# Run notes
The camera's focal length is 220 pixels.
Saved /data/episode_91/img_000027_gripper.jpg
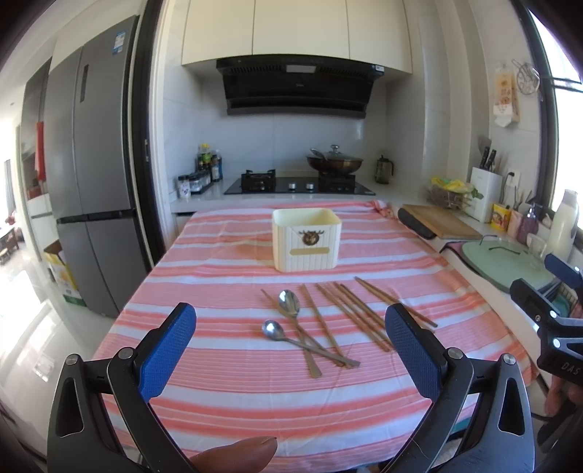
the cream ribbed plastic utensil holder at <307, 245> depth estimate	52.9 centimeters
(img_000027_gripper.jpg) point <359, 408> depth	23.6 centimeters
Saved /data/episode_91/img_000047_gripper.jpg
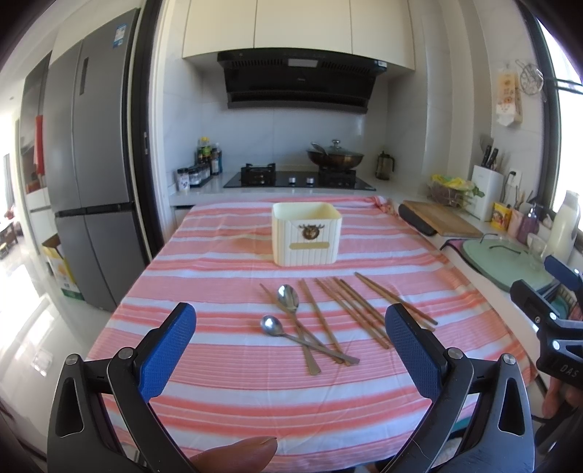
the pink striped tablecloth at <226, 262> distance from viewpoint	55.6 centimeters
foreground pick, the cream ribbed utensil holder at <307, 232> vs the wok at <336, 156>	the cream ribbed utensil holder
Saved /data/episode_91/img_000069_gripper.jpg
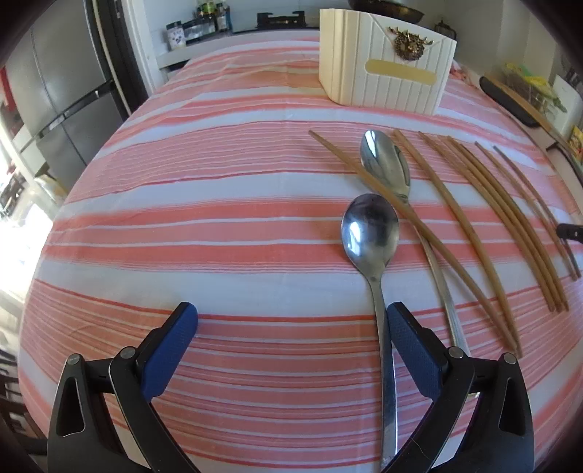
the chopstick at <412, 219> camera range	13.6 centimeters
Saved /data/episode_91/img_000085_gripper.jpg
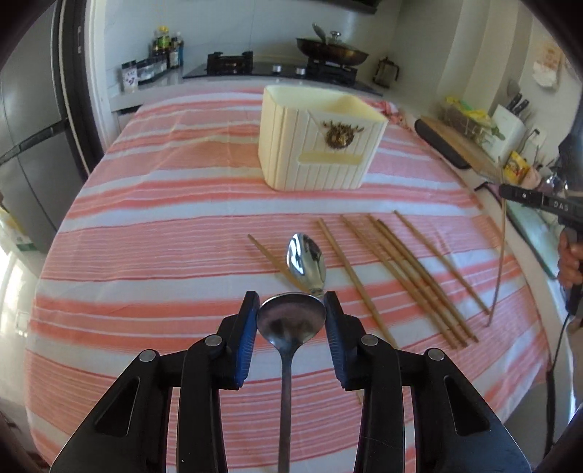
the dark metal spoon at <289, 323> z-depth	10.9 centimeters
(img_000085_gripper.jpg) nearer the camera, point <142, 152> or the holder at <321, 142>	the holder at <321, 142>
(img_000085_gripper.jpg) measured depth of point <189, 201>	27.7 centimeters
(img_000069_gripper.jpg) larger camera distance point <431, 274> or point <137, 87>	point <137, 87>
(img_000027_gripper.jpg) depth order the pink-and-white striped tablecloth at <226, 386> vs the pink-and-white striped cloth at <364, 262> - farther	the pink-and-white striped cloth
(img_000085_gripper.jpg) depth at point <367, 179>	37.1 centimeters
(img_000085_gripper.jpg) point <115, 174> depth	29.6 centimeters
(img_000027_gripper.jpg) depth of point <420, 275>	52.5 centimeters
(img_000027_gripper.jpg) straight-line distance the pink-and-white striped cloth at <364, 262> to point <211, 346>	44.6 centimeters
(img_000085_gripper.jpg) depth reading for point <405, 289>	24.1 centimeters
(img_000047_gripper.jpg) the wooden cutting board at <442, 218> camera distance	69.3 centimeters
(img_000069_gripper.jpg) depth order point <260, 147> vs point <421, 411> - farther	point <260, 147>
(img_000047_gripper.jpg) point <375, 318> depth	39.5 centimeters
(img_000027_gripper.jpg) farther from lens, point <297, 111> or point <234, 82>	point <297, 111>
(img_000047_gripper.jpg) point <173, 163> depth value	94.2 centimeters
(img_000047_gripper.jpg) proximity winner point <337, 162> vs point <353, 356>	point <353, 356>
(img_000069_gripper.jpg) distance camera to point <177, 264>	12.8 centimeters
